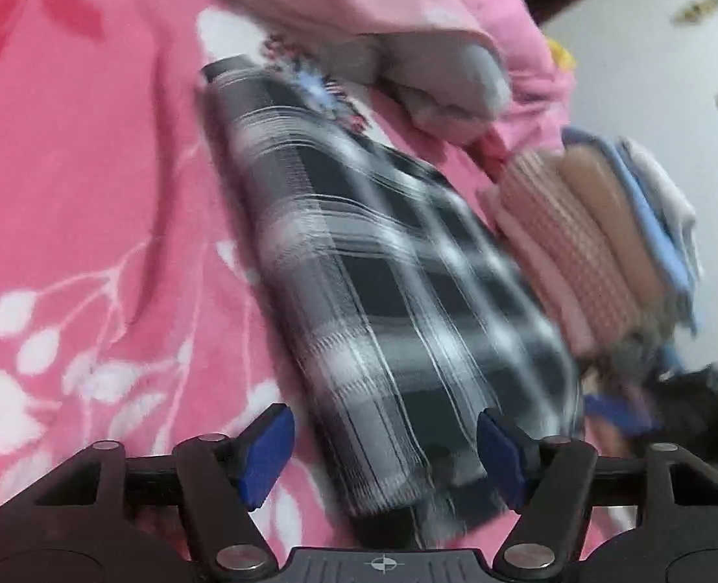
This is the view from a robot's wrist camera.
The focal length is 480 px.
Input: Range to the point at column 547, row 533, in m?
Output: 0.064 meters
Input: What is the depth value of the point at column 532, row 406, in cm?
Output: 23.5 centimeters
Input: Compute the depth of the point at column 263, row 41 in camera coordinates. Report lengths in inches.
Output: 14.1 inches
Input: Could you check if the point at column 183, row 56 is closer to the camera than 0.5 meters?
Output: yes
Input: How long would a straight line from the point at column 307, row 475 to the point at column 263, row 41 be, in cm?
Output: 34.1 centimeters
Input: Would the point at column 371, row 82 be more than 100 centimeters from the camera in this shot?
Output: no
